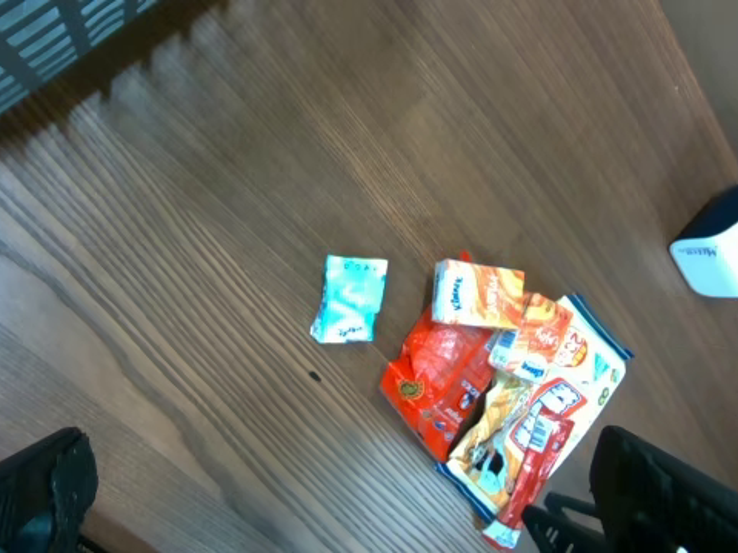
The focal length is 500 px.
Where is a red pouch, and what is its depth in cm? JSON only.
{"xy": [437, 378], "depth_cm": 43.3}
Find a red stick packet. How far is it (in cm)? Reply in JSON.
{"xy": [552, 427], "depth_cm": 48.7}
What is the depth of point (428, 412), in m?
0.436
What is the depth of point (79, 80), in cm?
34.9
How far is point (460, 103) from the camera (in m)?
0.448
